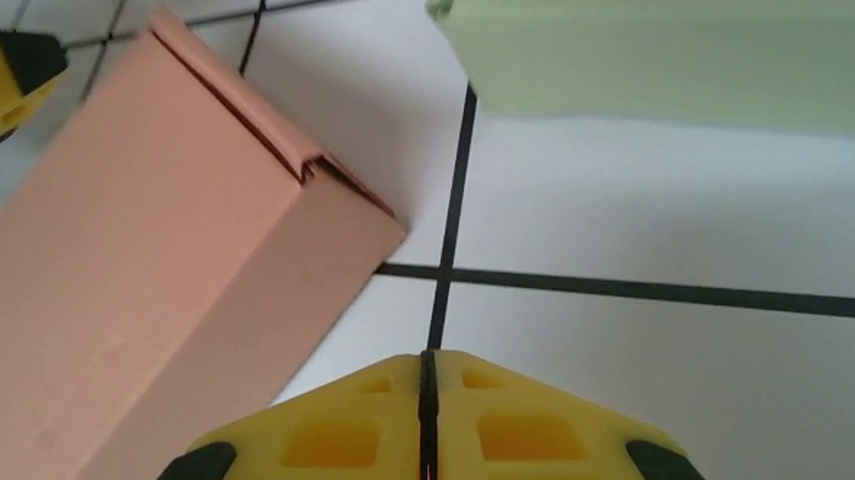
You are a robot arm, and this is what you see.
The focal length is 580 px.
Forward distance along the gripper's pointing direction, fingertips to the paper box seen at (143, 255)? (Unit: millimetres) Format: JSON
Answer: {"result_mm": 55}
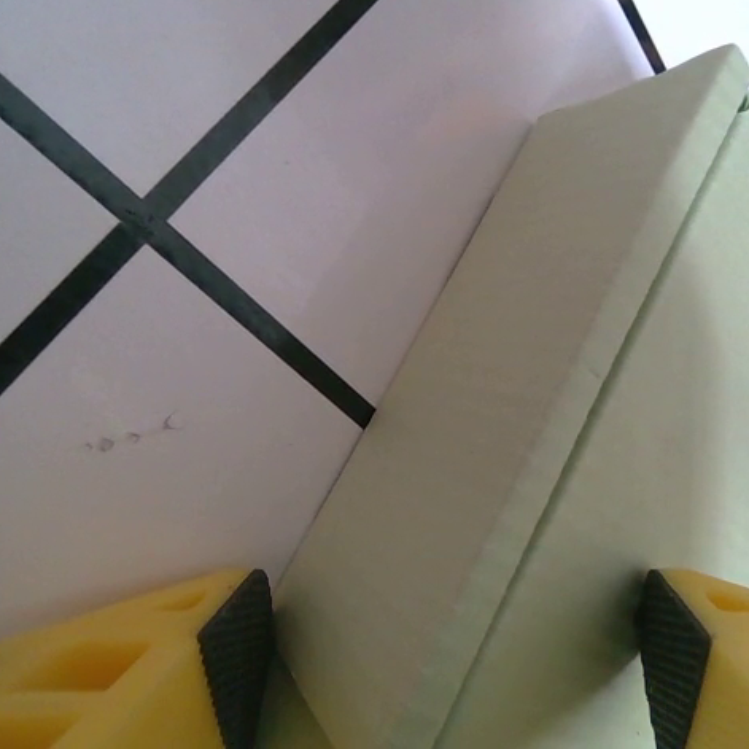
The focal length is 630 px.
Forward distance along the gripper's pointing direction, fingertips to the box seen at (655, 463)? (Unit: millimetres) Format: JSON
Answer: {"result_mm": 8}
